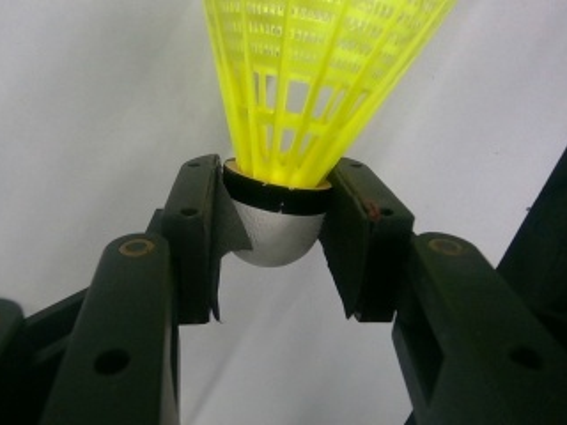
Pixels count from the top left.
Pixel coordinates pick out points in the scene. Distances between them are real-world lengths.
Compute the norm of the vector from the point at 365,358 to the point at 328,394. about 2.6cm
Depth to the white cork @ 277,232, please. about 10.0cm
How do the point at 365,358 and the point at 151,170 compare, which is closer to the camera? the point at 151,170
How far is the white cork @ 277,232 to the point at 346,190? about 2.1cm
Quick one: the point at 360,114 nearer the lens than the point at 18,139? yes
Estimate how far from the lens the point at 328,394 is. about 19.0cm
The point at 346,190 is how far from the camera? about 9.4cm
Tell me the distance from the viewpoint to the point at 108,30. about 13.7cm
